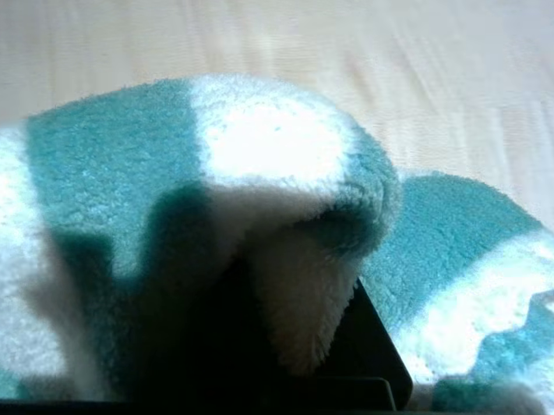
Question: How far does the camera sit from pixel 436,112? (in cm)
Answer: 15.4 centimetres from the camera.

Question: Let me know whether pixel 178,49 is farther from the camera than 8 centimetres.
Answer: Yes.

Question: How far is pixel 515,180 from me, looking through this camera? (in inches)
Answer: It's about 5.9 inches away.

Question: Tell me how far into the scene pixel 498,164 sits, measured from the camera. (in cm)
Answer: Approximately 15.1 centimetres.

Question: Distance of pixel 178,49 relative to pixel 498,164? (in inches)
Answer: That's roughly 5.2 inches.

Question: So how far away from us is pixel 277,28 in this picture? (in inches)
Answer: Looks like 6.2 inches.

